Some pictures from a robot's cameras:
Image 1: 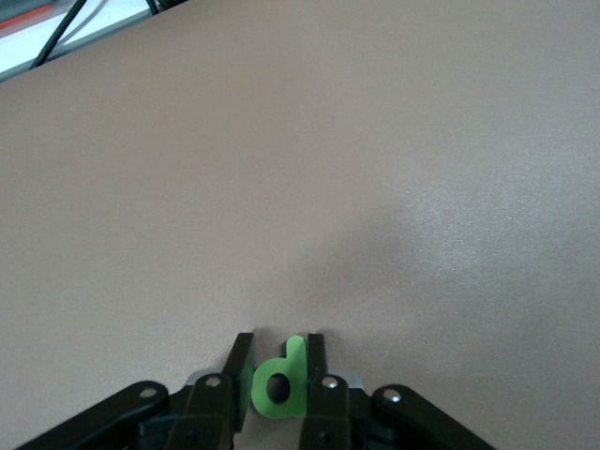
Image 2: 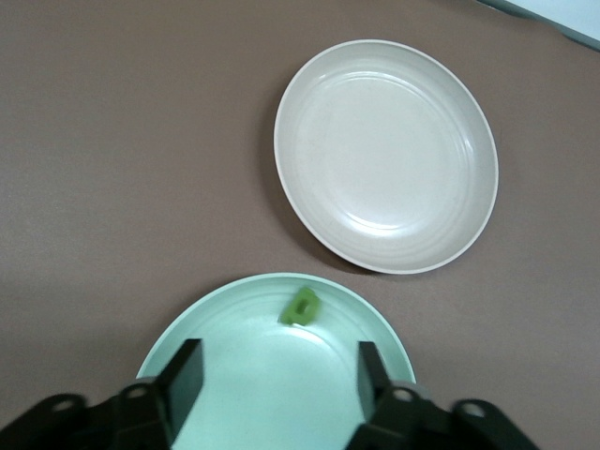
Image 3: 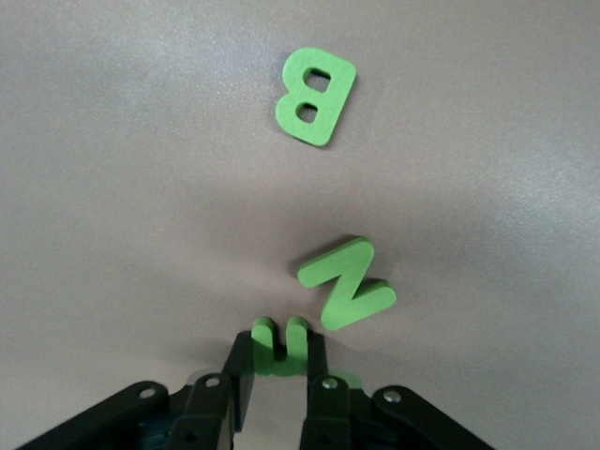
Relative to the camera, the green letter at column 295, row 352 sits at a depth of 0.150 m.
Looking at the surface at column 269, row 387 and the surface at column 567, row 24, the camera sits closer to the surface at column 567, row 24.
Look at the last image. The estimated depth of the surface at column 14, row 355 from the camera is 0.166 m.
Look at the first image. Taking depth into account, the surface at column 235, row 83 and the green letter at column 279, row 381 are 0.163 m apart.
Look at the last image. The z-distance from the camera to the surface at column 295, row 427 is 0.166 m.
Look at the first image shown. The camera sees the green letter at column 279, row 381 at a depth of 0.154 m.
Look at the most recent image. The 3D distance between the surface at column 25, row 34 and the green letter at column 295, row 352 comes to 0.162 m.
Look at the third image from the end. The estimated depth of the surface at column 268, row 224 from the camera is 0.183 m.
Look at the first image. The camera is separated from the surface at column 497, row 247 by 0.174 m.
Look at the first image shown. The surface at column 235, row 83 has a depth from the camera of 0.211 m.
